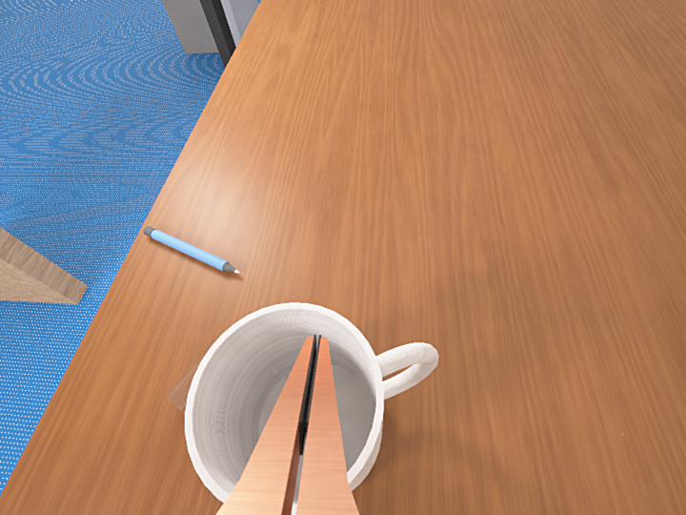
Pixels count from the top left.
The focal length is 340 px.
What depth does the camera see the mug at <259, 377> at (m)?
~0.210 metres

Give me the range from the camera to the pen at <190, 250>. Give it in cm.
~30.5 centimetres

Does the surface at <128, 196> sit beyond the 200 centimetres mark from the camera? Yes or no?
no

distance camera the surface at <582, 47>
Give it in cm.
~44.6 centimetres

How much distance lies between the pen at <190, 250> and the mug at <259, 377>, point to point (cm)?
~15.2 centimetres

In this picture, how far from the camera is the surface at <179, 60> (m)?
~2.374 metres

